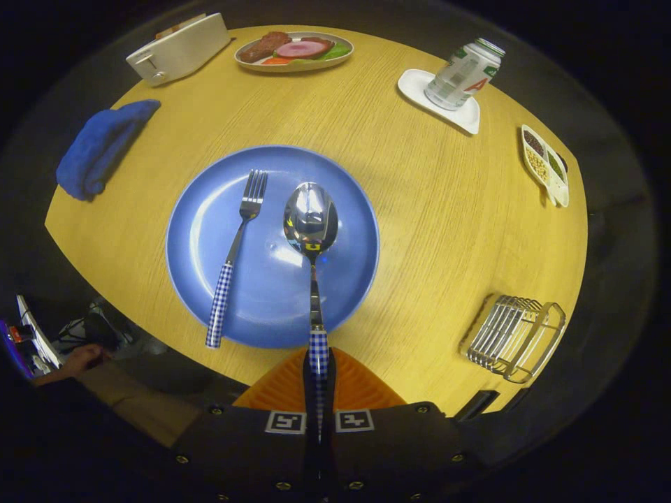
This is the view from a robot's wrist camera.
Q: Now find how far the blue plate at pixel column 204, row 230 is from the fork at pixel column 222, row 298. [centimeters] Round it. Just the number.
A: 8
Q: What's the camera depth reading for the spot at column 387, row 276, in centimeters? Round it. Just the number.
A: 23
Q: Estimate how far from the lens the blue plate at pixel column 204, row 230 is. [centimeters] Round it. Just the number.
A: 20
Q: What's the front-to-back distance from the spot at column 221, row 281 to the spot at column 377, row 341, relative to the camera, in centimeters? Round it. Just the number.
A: 4
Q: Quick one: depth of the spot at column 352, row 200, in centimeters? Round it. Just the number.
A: 21
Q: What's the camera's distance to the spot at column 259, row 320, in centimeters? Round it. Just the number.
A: 20
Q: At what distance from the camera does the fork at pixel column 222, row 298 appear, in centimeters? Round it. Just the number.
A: 18
